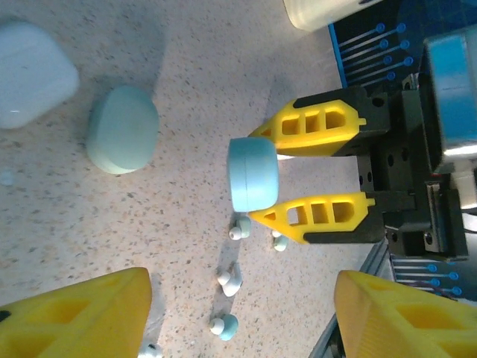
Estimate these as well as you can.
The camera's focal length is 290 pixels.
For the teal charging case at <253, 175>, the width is 1.0 inches.
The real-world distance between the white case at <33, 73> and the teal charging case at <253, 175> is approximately 5.1 inches.
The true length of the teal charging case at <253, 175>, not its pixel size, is 1.5 inches.
